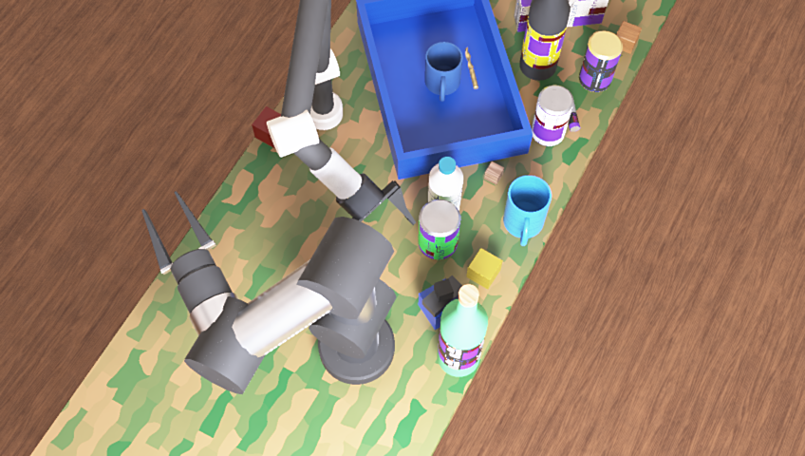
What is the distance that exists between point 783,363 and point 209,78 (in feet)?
5.990

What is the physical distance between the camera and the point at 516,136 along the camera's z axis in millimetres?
1909

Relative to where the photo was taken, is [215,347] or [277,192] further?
[277,192]

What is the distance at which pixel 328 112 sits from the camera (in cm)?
197.6

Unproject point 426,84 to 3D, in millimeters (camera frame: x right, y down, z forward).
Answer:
(48, -288, 2032)

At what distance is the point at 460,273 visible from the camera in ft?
6.140

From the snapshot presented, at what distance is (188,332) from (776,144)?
1.924m

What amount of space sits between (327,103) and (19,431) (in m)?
1.312

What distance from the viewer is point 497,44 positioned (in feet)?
6.557

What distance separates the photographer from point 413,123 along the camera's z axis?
6.578 ft

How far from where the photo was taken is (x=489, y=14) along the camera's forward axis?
6.656 feet

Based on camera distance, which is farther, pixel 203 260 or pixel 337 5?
pixel 337 5

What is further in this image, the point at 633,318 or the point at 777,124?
the point at 777,124

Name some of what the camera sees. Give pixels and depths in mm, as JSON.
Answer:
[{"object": "bottle", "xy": [445, 181], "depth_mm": 1805}, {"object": "can", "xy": [552, 115], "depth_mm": 1882}]

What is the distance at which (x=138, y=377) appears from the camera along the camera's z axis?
70.29 inches

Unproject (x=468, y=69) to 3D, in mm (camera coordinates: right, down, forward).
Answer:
(134, -321, 2059)

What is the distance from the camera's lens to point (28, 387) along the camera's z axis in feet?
8.711

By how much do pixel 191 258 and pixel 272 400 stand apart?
345mm
